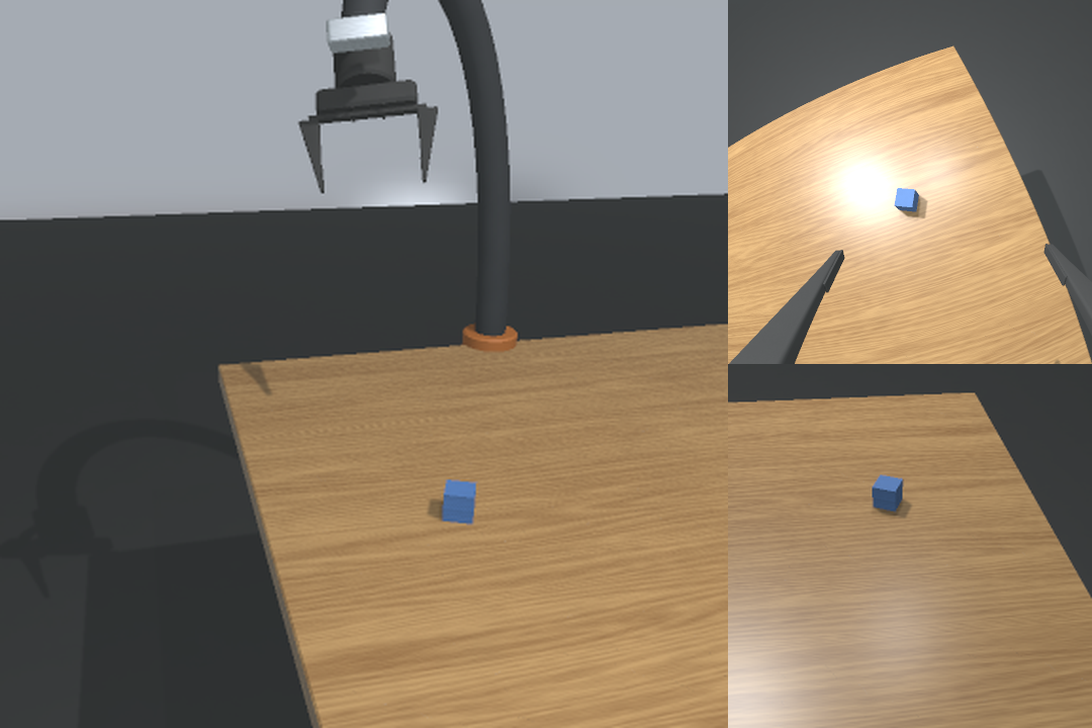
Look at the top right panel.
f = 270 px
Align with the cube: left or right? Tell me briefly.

Left, that's it.

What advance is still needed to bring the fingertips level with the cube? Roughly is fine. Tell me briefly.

Around 31 cm forward.

